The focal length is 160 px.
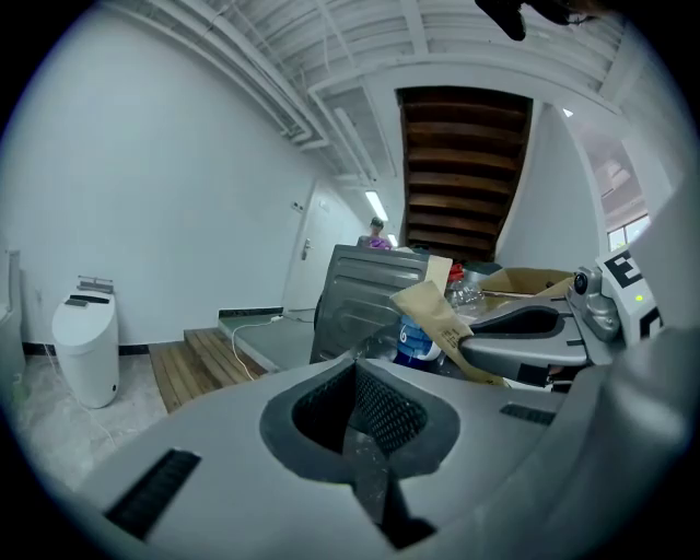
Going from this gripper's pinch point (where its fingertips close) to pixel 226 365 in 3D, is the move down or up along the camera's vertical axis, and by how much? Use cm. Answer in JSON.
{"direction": "down", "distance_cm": 55.8}

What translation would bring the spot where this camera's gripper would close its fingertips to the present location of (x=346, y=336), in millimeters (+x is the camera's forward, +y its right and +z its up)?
(654, -36, -230)

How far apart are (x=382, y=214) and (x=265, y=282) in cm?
286.1

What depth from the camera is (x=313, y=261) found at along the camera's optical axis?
259.8cm

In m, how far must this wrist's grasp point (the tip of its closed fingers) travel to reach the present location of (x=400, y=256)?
0.653

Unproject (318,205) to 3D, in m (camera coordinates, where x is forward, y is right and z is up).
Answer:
(2.418, -0.514, 1.123)

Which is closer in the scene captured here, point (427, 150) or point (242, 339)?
point (242, 339)

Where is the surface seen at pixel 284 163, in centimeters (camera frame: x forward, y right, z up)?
(168.0, -80.7, 137.3)

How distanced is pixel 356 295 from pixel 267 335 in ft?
3.603

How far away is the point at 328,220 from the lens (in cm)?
272.1

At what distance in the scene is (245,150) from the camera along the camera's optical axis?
1207 millimetres

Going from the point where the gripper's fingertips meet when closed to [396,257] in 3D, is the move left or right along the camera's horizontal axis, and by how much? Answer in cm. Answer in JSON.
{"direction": "right", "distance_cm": 19.1}

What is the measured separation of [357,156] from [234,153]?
1484 millimetres

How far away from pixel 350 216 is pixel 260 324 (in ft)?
8.810

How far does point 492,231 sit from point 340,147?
225.3 cm

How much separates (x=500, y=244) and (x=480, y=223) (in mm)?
533

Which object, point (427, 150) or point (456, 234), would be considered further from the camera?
point (456, 234)

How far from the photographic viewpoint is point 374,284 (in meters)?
0.744

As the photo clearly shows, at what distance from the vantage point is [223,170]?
1098mm

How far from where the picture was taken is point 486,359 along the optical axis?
9.8cm

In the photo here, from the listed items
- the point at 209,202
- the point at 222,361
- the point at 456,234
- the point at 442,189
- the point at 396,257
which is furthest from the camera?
the point at 456,234

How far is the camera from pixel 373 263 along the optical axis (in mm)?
759

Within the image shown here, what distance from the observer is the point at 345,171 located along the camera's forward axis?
8.294 feet

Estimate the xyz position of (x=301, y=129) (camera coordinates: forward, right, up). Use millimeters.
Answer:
(1503, -591, 1729)

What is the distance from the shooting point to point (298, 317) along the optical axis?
2.117m

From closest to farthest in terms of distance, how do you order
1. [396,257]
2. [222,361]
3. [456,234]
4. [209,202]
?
1. [396,257]
2. [222,361]
3. [209,202]
4. [456,234]

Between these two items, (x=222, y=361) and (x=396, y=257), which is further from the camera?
(x=222, y=361)
